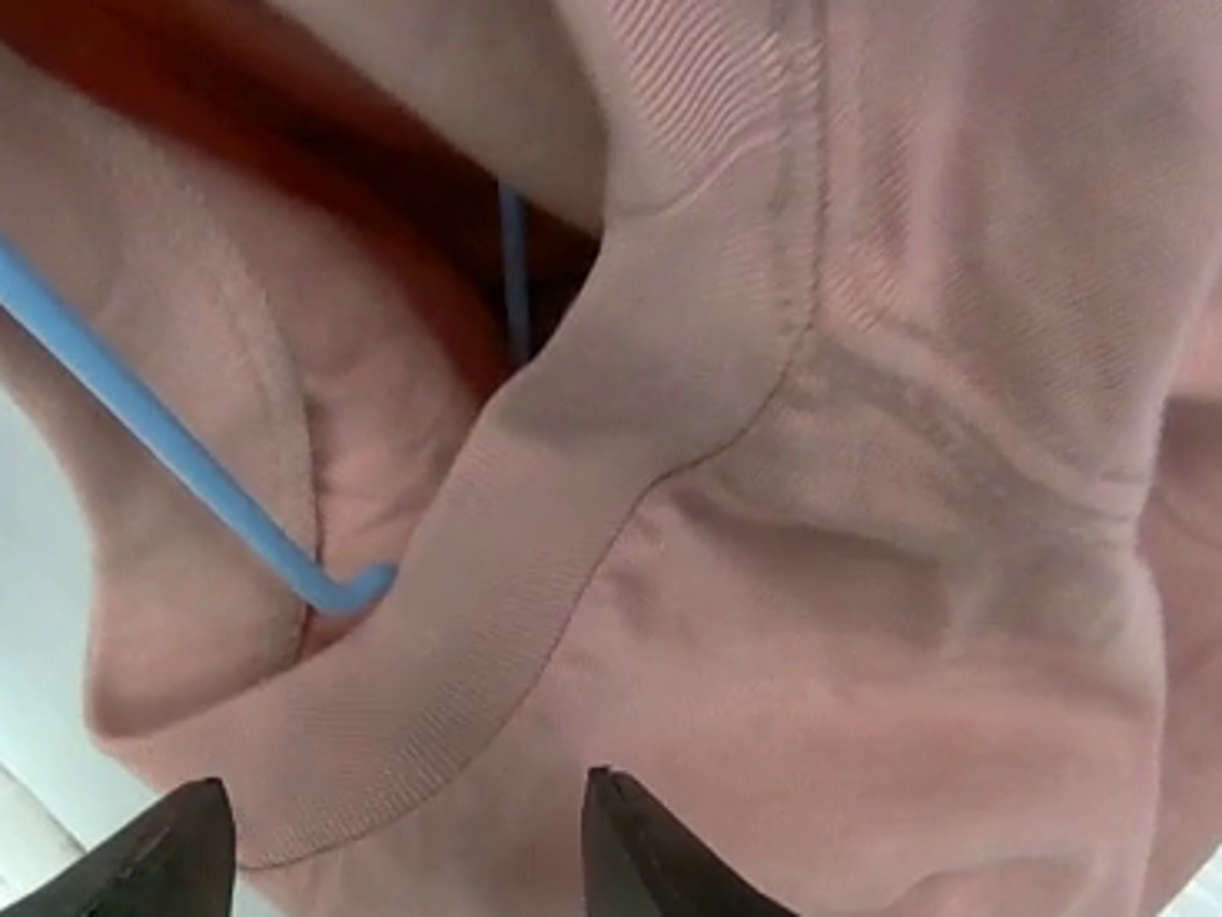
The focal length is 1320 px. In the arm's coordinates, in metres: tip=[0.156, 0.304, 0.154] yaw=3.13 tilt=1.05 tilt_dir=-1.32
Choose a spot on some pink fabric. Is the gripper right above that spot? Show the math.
Pink fabric: at (934, 496)
Spot straight below the gripper: (454, 806)
Offset right in the image ≈ 0.058 m
Offset up in the image ≈ 0.032 m
Image right, in the arm's axes = (cos(yaw), sin(yaw)) = (cos(3.13), sin(3.13)) = (-1.000, 0.012)
Image up, in the arm's axes = (-sin(yaw), cos(yaw)) = (-0.012, -1.000)
Move = offset right * image right + offset up * image up = 0.058 * (-1.000, 0.012) + 0.032 * (-0.012, -1.000) = (-0.058, -0.031) m
Target = tip + move = (0.156, 0.304) + (-0.058, -0.031) = (0.098, 0.273) m
Distance to move = sqrt((-0.058)^2 + (-0.031)^2) = 0.066 m
Lined up (within 0.02 m)? 0.066 >= 0.02, so no
